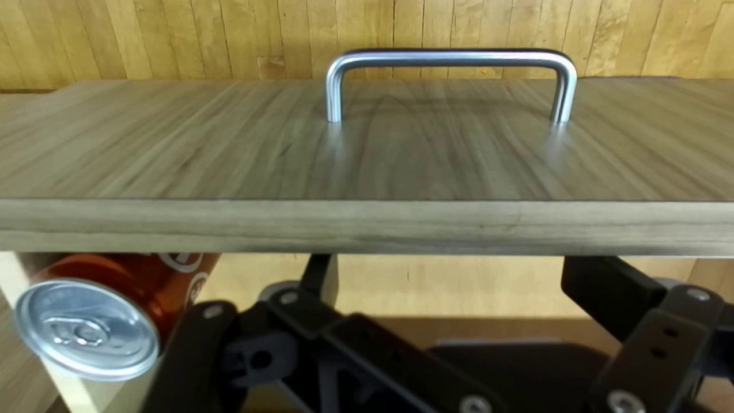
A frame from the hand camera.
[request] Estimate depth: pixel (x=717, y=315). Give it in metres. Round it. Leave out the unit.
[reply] 0.11
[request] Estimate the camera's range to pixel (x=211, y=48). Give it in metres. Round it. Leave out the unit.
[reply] 0.84
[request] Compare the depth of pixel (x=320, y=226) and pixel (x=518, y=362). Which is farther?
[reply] pixel (x=320, y=226)
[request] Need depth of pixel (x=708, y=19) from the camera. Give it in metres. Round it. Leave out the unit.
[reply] 0.79
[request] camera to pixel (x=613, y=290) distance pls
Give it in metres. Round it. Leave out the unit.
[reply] 0.13
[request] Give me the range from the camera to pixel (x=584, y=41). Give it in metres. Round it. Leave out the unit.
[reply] 0.81
